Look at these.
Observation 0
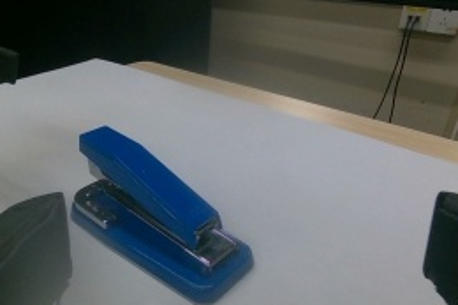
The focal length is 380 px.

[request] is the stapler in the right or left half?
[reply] left
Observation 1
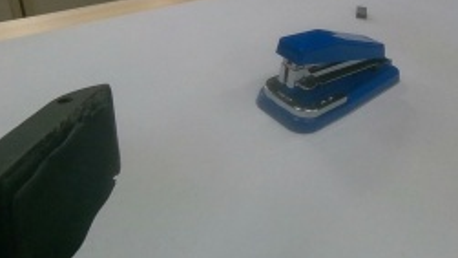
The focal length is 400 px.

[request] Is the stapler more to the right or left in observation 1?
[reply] right
